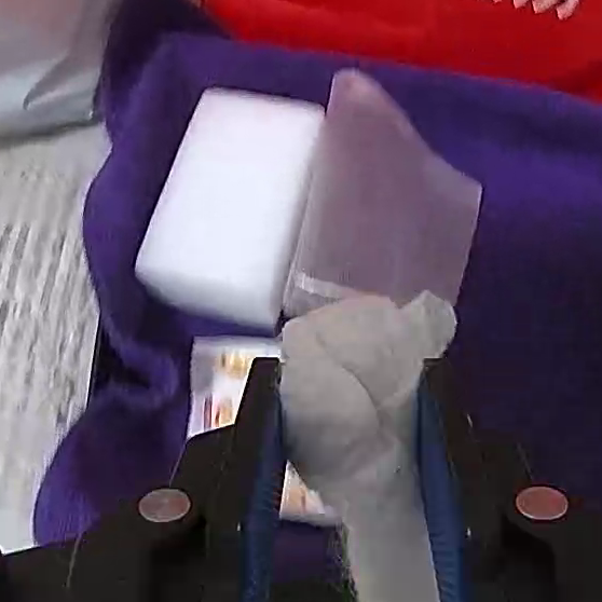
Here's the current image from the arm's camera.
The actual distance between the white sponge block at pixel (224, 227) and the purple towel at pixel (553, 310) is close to 5.8 inches.
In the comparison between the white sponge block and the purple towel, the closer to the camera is the white sponge block.
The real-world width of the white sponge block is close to 2.0 inches.
